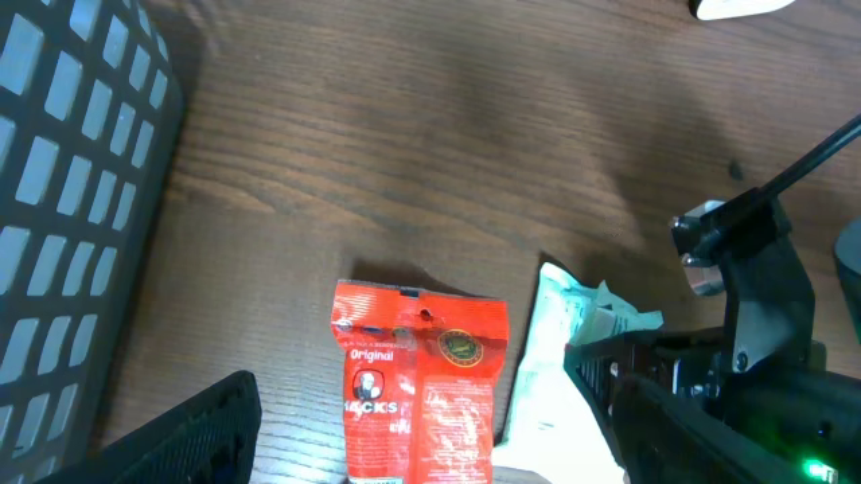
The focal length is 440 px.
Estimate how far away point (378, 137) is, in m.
0.307
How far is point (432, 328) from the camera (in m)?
0.268
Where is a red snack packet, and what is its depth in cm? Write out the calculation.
Pixel: (423, 340)
Edge pixels: (344, 381), (492, 398)
Apparent size = sqrt((492 - 344)**2 + (398 - 381)**2) = 149 px
Real size ~ 8.7 cm
Distance = focal length * real size / apparent size = 440 * 8.7 / 149 = 25.7 cm
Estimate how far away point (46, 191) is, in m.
0.180
